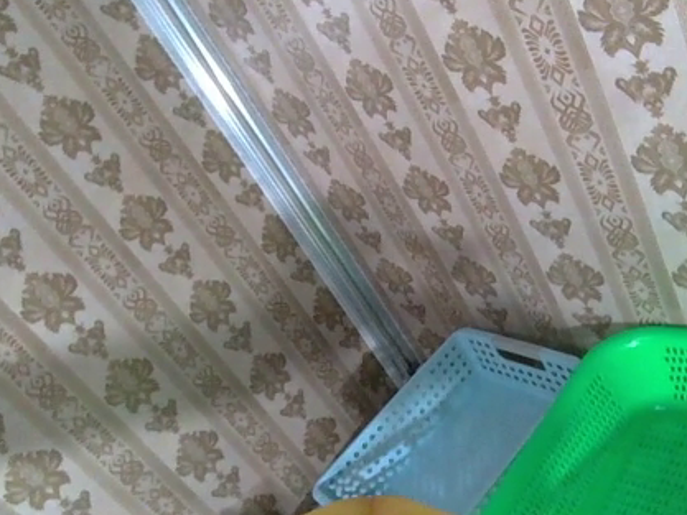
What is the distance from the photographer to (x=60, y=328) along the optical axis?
72.0 cm

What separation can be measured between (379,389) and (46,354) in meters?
0.51

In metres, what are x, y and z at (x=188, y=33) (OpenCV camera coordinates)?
(-0.185, -0.268, 0.786)

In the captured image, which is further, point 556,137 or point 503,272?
point 503,272

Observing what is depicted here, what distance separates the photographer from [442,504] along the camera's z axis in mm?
743

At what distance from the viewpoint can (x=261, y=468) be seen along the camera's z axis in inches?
34.64

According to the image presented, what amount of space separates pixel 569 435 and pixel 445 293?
276 millimetres

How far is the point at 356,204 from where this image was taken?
85.4cm

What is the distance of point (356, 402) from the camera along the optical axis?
3.253 feet

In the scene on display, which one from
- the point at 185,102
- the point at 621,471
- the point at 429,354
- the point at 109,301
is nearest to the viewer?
the point at 621,471

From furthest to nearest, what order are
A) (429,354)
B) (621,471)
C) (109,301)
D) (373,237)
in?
1. (429,354)
2. (373,237)
3. (109,301)
4. (621,471)

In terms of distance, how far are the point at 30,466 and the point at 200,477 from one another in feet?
0.68

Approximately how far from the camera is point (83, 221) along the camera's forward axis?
2.420ft

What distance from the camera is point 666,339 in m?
0.65

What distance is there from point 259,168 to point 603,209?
0.45m

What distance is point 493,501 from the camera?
58.6 cm

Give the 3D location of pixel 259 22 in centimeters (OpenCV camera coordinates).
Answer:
(-9.4, -26.3, 73.3)

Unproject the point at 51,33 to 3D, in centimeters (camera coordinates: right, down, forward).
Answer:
(-31.9, -24.5, 71.9)

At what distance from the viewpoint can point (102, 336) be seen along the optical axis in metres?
0.75

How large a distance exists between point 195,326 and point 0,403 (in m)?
0.23

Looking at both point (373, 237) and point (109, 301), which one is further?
point (373, 237)

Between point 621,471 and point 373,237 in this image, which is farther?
point 373,237

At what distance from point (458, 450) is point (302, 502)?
26.7 cm
